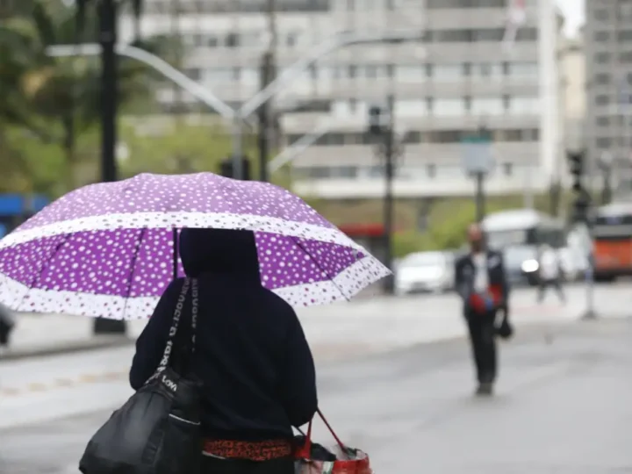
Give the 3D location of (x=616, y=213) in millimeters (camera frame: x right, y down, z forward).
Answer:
(12201, -944, 70375)

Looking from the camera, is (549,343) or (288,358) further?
(549,343)

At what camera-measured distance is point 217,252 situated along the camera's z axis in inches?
205

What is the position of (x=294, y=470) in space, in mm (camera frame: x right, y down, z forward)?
(-64, 696, 5180)

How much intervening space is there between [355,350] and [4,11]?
2761cm

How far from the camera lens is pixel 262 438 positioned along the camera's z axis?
5.09m

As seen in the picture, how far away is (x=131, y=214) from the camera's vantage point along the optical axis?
5395 millimetres

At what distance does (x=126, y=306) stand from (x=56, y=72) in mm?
42396

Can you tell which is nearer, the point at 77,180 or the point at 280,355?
the point at 280,355

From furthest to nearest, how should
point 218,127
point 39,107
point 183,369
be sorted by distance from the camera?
point 218,127
point 39,107
point 183,369

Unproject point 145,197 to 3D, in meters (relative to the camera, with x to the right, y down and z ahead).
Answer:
(-0.54, -0.13, 5.51)

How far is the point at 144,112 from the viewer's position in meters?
51.4

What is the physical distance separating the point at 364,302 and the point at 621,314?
1483 centimetres

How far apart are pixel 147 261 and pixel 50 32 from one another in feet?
137

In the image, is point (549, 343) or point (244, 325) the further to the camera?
point (549, 343)

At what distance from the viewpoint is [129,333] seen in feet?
103

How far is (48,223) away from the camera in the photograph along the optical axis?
546 cm

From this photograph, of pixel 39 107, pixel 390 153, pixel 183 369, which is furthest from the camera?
pixel 390 153

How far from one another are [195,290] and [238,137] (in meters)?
35.0

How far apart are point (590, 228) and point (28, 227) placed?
34.4 metres

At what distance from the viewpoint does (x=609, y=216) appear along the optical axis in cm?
7044

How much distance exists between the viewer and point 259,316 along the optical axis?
16.9 feet

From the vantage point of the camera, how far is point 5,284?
19.6ft
